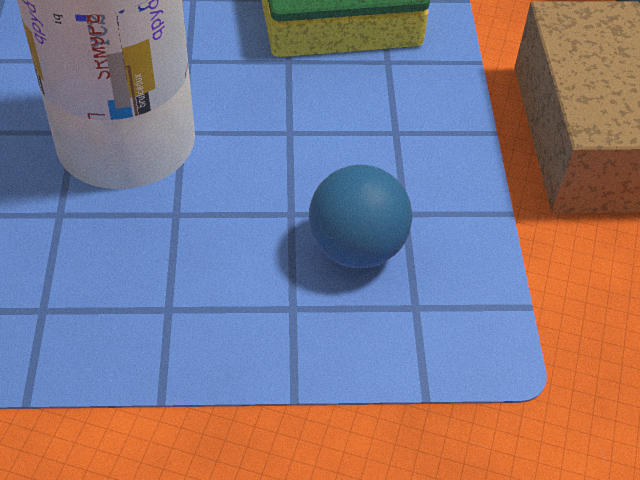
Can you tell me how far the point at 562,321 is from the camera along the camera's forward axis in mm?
369

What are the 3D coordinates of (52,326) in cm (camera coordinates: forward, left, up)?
(35.8, 9.9, -3.2)

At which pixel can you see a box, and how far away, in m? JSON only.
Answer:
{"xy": [584, 102], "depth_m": 0.388}

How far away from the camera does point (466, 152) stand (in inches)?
16.59

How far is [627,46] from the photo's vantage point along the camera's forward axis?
1.346 feet

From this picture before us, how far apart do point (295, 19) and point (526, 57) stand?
106 millimetres

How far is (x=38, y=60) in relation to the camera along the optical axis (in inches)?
14.17

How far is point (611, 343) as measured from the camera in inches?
14.31

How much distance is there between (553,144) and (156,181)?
16.6 centimetres

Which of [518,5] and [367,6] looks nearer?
[367,6]

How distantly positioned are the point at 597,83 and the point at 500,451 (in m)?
0.159

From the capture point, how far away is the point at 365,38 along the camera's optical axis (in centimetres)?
45.3

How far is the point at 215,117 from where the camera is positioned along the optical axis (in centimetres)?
43.0

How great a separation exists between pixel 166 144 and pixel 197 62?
0.074 meters

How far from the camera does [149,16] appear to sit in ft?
1.124

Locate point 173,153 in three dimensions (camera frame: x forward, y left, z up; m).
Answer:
(0.401, 0.061, 0.036)

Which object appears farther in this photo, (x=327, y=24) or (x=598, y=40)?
(x=327, y=24)

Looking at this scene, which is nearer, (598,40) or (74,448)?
(74,448)
